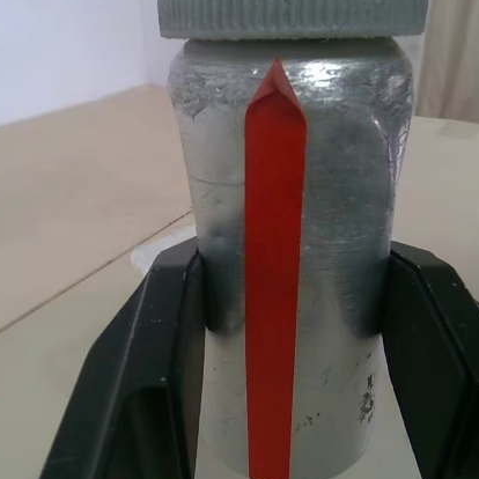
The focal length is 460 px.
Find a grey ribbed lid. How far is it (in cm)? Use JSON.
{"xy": [300, 4], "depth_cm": 6.4}
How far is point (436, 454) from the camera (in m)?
0.068
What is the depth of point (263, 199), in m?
0.072
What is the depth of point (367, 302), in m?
0.083
